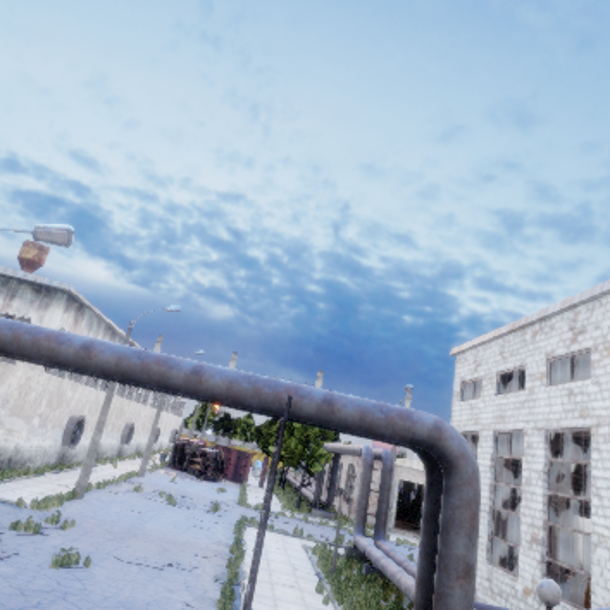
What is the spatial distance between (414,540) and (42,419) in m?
29.1

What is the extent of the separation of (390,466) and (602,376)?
13.9 meters

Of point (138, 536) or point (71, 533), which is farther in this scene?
point (138, 536)

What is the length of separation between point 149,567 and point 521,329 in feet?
55.8

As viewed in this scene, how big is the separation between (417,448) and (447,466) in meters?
0.99

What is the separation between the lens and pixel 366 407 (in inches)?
372

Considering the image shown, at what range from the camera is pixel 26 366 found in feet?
98.0

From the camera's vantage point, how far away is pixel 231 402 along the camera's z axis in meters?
9.34

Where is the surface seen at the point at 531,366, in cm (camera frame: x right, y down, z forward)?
(894, 220, 2320)

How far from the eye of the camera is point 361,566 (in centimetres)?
2718

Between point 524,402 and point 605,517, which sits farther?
point 524,402

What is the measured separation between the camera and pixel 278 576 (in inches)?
874

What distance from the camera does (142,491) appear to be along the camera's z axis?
3558cm

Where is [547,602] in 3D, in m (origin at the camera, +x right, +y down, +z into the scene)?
(3.15, 3.81, 8.19)

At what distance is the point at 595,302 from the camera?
63.5 feet

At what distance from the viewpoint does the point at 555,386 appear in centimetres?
2114

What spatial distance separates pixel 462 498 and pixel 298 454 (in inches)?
1508

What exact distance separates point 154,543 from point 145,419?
44.6 metres

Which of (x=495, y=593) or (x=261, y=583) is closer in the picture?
(x=261, y=583)

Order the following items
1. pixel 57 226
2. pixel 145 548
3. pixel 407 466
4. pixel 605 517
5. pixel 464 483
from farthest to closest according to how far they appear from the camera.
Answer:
pixel 407 466 > pixel 145 548 > pixel 605 517 > pixel 57 226 > pixel 464 483

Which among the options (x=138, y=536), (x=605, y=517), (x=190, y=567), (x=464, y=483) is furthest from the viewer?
(x=138, y=536)

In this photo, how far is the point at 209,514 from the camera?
33734 millimetres

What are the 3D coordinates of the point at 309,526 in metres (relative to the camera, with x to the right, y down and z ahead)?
(0.08, 14.10, 39.08)
